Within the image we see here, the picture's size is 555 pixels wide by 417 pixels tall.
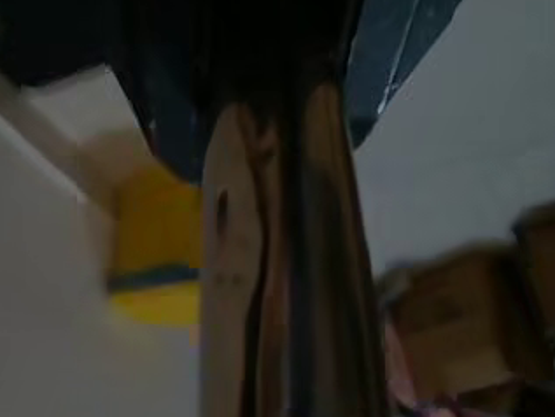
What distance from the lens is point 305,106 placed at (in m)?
0.07

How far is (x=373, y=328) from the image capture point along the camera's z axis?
3.04 inches

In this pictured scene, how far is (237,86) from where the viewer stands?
0.244 ft

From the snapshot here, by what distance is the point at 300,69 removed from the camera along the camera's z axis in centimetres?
7.4

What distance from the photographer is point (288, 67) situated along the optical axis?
0.242 ft

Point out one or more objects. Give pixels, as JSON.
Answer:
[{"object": "metal broom pole", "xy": [286, 256]}]
